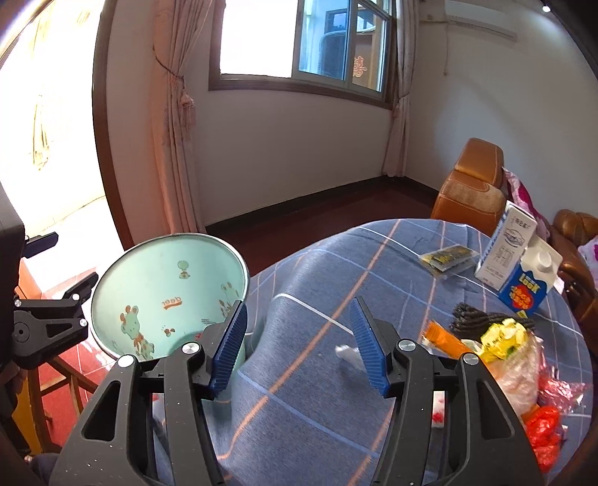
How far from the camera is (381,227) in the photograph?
14.12 inches

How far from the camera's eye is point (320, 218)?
5.458 ft

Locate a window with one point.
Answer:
(303, 41)

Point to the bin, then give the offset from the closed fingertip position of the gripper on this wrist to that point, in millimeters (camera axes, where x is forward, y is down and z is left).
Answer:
(123, 269), offset (142, -1, 255)

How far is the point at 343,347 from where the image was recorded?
18.4cm

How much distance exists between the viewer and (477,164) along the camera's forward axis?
36.49 inches

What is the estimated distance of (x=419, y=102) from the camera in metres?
1.820

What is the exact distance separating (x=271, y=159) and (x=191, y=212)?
0.604m

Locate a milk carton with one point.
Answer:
(518, 254)

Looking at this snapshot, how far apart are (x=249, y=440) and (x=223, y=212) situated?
1.276 m

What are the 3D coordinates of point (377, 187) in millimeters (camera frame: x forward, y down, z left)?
(2273, -614, -859)

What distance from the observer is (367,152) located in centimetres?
195.4

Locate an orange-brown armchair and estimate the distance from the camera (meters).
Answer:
(471, 180), 0.882 meters

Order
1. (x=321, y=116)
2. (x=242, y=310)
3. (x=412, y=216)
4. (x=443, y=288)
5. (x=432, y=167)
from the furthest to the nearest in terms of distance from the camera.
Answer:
(x=432, y=167), (x=412, y=216), (x=321, y=116), (x=443, y=288), (x=242, y=310)

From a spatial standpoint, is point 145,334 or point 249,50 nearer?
point 145,334

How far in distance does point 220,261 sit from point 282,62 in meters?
1.340

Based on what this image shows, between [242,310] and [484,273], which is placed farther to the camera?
[484,273]

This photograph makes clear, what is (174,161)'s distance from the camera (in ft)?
2.708

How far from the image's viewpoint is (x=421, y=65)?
5.221 ft

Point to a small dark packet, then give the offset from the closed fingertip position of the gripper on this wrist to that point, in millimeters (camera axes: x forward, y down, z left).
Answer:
[449,258], offset (157, -17, -226)

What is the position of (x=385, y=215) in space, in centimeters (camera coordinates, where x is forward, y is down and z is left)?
(178.5, -24.6, -74.0)

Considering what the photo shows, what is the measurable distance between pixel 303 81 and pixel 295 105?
0.640 ft

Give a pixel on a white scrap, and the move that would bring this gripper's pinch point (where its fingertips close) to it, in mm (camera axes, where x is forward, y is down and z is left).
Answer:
(346,353), offset (50, 56, -42)
